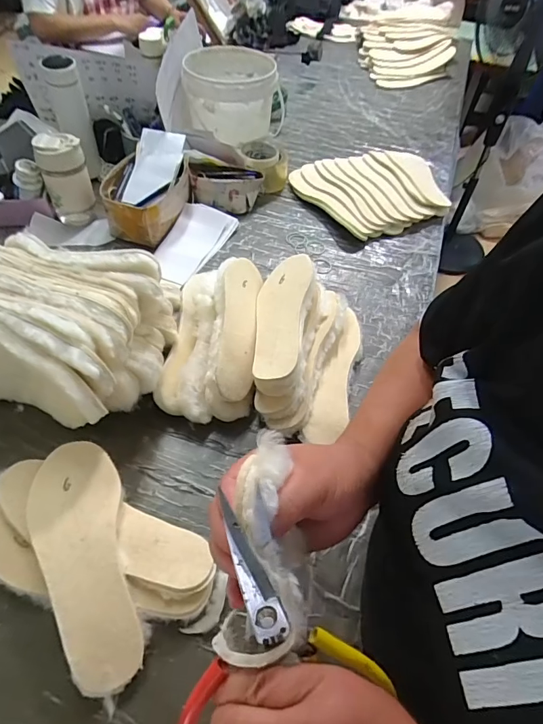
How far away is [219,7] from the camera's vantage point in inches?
47.08

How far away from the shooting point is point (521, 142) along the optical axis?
7.014ft

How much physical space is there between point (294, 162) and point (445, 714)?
1.101 meters

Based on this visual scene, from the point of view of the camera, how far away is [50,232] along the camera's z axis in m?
0.858

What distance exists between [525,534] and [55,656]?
1.493 ft

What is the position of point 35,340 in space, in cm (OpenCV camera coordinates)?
(-26.0, -2.3, 47.2)

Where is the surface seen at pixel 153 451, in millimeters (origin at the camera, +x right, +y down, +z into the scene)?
(-159, 121, 579)

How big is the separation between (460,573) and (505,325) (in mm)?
140

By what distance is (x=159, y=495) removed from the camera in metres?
0.541

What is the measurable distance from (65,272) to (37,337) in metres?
0.110

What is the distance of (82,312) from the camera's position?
1.627 feet

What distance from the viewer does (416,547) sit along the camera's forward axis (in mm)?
257

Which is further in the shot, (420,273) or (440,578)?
(420,273)

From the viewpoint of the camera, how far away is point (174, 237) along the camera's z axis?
857 mm

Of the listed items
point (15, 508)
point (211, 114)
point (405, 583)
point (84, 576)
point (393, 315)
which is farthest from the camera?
point (211, 114)

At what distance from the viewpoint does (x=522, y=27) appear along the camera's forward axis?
1.355 m

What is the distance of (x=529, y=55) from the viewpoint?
1442 mm

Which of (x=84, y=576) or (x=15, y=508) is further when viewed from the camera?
(x=15, y=508)

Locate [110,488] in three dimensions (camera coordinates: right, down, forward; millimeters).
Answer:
(-188, 147, 501)

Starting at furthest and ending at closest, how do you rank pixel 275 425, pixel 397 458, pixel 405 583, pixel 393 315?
pixel 393 315 → pixel 275 425 → pixel 397 458 → pixel 405 583

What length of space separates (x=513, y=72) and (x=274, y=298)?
150.4cm

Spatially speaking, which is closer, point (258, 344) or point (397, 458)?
point (397, 458)

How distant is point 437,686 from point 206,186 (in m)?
0.892
